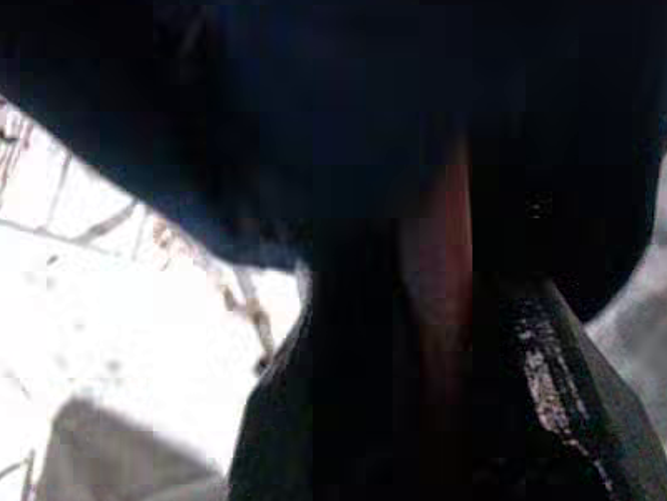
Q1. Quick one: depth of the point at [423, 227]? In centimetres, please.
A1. approx. 7.0 cm

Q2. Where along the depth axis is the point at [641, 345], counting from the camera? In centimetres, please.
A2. approx. 63.0 cm

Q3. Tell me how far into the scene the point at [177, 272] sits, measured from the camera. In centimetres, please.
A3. approx. 103.0 cm

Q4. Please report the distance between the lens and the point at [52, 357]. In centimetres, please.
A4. approx. 120.0 cm

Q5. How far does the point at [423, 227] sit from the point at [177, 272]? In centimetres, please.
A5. approx. 99.1 cm

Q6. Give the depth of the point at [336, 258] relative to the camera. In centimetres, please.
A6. approx. 7.2 cm

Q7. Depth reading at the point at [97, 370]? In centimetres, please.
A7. approx. 111.7 cm

